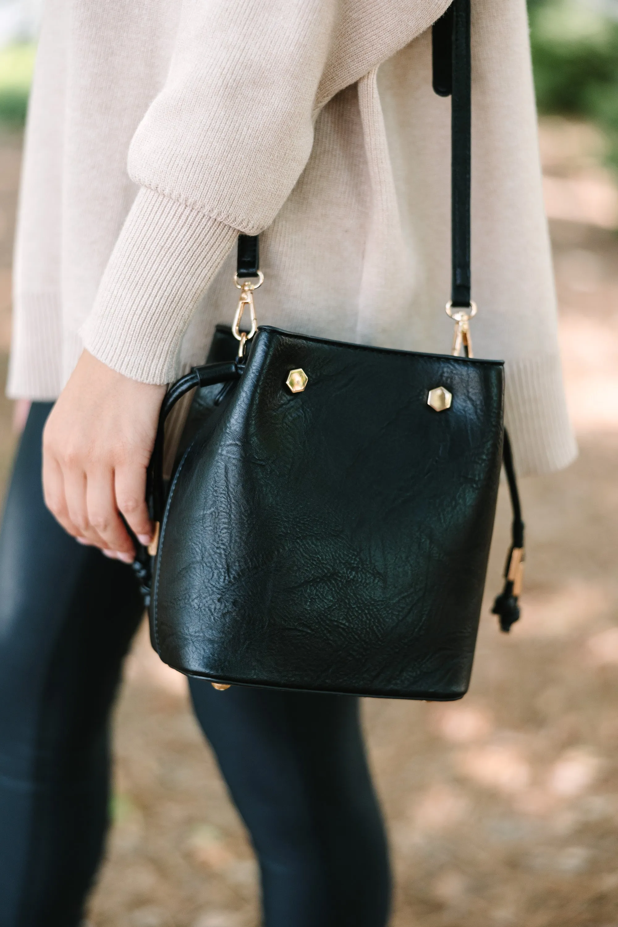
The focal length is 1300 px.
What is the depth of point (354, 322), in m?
0.891
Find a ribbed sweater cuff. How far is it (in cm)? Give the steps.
Position in the image: (155, 285)
Edge pixels: (120, 371), (186, 206)
Size in pixels = sqrt((186 - 120)**2 + (371 - 206)**2) = 178 px
Real size ~ 11.1 cm
Distance = focal length * real size / size in pixels = 1300 * 11.1 / 178 = 81.1 cm
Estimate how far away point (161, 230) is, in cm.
79.7
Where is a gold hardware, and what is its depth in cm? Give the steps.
Position in the image: (240, 310)
Edge pixels: (240, 356), (258, 271)
Size in pixels = sqrt((258 - 240)**2 + (356 - 271)**2) = 87 px
Real size ~ 5.6 cm
Distance = focal length * real size / size in pixels = 1300 * 5.6 / 87 = 83.7 cm
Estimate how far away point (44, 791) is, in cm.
97.7
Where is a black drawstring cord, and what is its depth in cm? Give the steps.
Position in the image: (515, 552)
Edge pixels: (506, 431), (508, 631)
Size in pixels = sqrt((508 - 506)**2 + (631 - 431)**2) = 200 px
Real size ~ 15.1 cm
Distance = focal length * real size / size in pixels = 1300 * 15.1 / 200 = 98.2 cm
